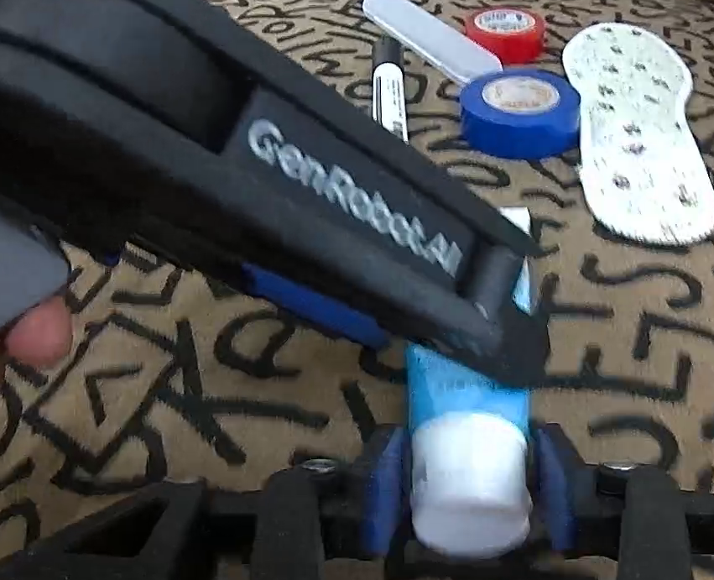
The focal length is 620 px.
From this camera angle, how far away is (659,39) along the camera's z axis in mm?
350

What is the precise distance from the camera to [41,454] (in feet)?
0.583

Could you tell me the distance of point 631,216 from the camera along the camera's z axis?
22.9 cm

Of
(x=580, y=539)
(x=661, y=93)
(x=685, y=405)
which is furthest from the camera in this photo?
(x=661, y=93)

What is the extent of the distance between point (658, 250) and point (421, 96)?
0.156m

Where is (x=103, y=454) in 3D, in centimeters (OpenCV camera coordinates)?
(-7.9, 4.9, 17.6)

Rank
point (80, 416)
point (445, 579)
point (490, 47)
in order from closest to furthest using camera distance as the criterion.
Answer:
point (445, 579) → point (80, 416) → point (490, 47)

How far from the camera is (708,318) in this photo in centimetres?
19.0

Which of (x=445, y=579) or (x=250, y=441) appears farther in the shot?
(x=250, y=441)

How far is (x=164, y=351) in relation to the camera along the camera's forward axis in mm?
204

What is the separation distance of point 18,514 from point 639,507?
17.2 centimetres

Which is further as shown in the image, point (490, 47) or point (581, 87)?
point (490, 47)

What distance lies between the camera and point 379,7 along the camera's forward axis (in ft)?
1.279

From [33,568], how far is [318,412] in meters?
0.123

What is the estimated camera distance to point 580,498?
90 mm

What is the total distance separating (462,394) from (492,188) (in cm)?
15.2

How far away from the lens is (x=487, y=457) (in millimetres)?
113

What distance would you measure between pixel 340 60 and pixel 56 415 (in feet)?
0.850

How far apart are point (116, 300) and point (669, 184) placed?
227 millimetres

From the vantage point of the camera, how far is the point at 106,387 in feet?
0.640

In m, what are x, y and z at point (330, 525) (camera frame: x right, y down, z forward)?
(-0.005, 0.035, 0.091)

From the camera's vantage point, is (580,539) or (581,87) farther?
(581,87)

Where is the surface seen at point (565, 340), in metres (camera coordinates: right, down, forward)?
(0.065, 0.016, 0.190)
